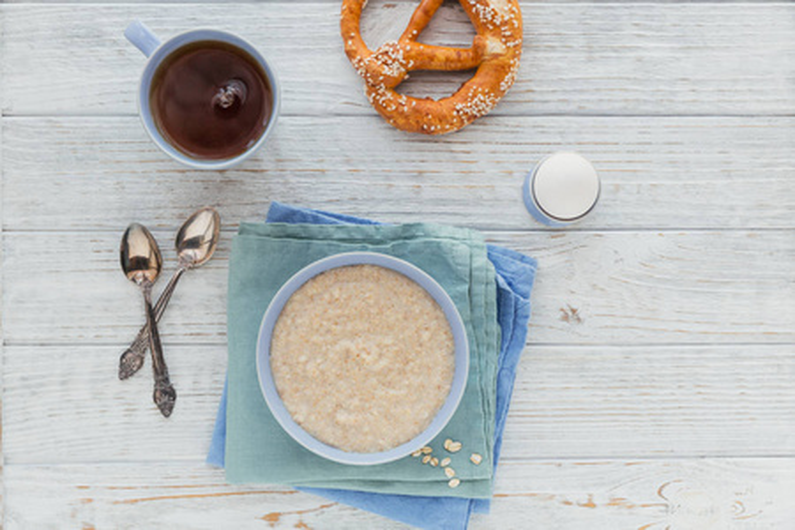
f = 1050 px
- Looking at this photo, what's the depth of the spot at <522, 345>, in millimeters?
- 767mm
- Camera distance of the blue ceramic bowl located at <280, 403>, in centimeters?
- 71.7cm
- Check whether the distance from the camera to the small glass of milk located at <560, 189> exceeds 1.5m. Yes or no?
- No
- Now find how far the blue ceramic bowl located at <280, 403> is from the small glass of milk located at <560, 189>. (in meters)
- 0.250m
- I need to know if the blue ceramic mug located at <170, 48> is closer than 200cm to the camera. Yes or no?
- Yes
